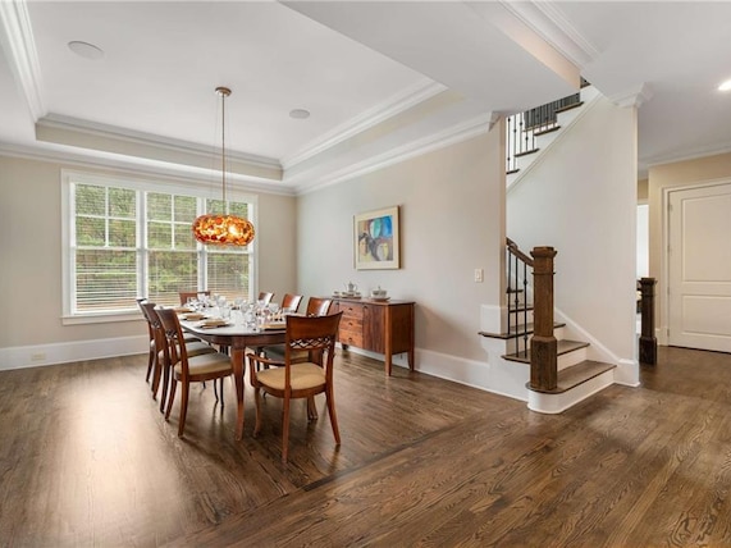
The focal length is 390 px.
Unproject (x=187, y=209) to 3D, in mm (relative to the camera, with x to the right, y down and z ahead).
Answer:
(-2720, -986, 5875)

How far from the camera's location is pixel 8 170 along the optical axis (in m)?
4.58

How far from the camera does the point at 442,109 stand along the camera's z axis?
3.77 meters

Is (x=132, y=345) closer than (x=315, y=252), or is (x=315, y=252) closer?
(x=132, y=345)

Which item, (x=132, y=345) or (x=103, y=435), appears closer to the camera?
(x=103, y=435)

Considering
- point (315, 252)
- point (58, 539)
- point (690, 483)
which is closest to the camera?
point (58, 539)

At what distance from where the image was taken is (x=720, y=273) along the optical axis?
5.24 m

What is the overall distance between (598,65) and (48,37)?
433 cm

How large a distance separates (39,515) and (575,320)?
4.73 meters

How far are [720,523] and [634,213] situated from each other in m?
2.86

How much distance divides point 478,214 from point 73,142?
15.5 ft

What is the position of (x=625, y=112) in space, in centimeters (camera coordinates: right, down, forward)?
(259, -161, 388)

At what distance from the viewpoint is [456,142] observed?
416cm

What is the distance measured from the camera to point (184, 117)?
14.3 ft

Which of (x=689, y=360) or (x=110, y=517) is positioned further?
(x=689, y=360)

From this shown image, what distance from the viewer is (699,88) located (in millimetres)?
3700

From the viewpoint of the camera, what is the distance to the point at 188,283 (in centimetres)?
587

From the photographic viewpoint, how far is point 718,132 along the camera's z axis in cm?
482

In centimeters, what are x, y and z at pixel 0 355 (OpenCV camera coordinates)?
(-431, 96, 451)

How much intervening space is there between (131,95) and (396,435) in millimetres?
4016

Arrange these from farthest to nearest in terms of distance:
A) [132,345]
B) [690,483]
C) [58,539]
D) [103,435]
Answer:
[132,345], [103,435], [690,483], [58,539]

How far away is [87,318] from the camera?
5.07 metres

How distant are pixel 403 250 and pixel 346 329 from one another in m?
1.25
